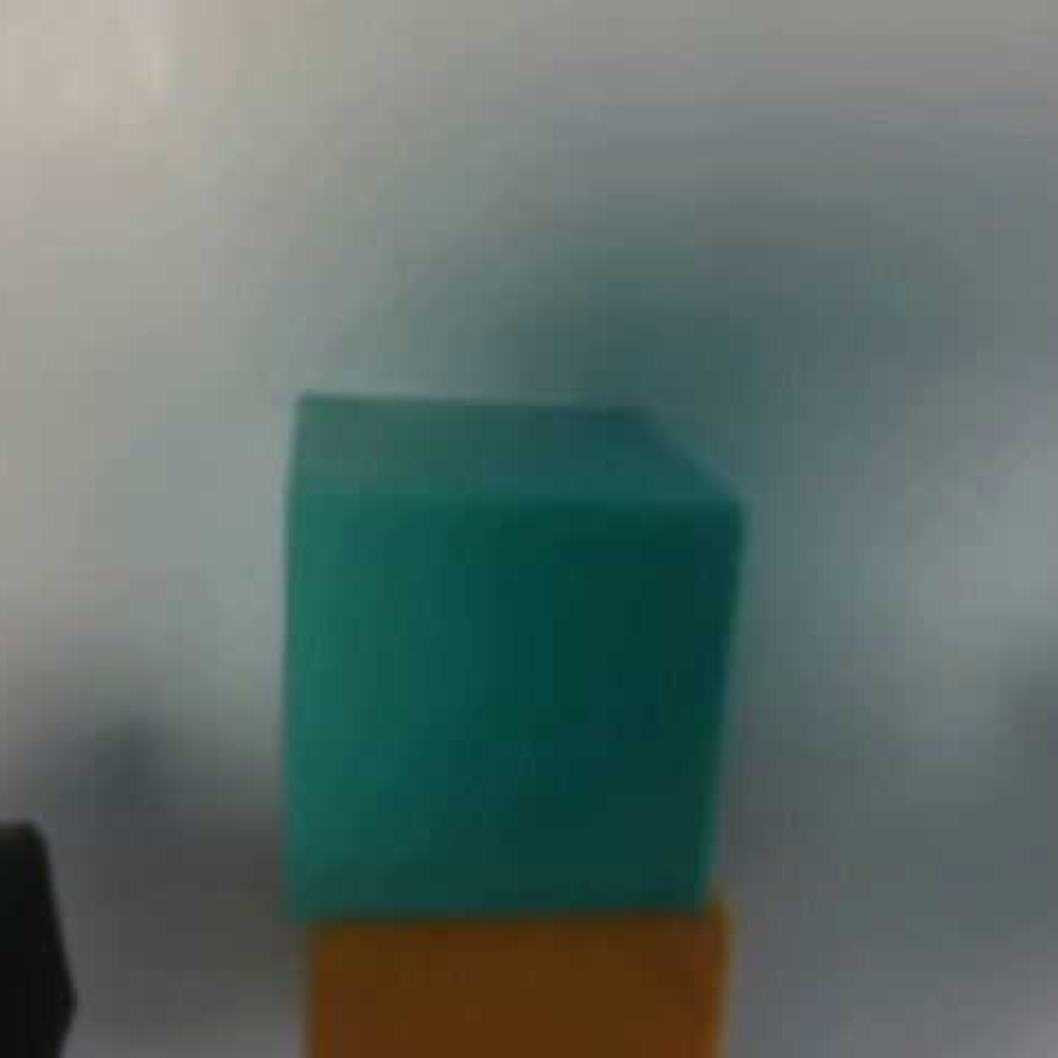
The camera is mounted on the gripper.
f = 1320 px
**Question:** How wide should I open the fingers to get around the teal block located at 516,574, in cm?
**Answer:** 3.8

**Question:** how far the orange block located at 620,986 from the teal block located at 516,574
[cm]
**Answer:** 4.1

